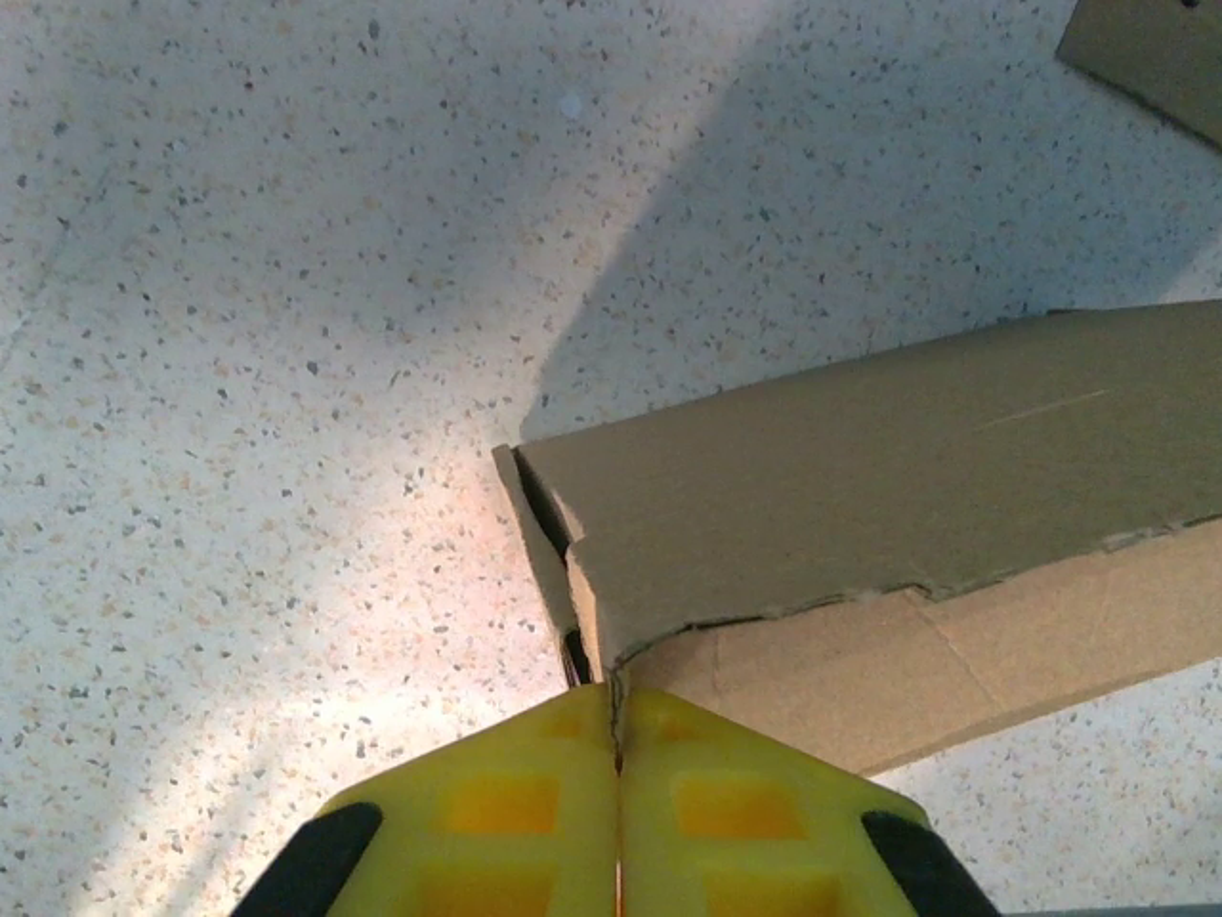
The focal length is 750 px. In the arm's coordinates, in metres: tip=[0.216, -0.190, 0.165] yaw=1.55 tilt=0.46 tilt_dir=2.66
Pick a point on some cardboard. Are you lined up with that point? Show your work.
Cardboard: at (1156, 48)
Where the gripper would land: (522, 530)
Error right in the picture: about 0.227 m
Error up in the picture: about 0.170 m
Picture right, in the arm's axes = (cos(yaw), sin(yaw)) = (cos(1.55), sin(1.55)) = (0.021, 1.000)
Picture up, in the arm's axes = (-sin(yaw), cos(yaw)) = (-1.000, 0.021)
Move = error right * picture right + error up * picture up = 0.227 * (0.021, 1.000) + 0.170 * (-1.000, 0.021) = (-0.165, 0.231) m
Target = tip + move = (0.216, -0.190) + (-0.165, 0.231) = (0.051, 0.041) m
Length of the move = sqrt((-0.165)^2 + 0.231^2) = 0.284 m
Lined up (within 0.02 m)? 0.284 >= 0.02, so no
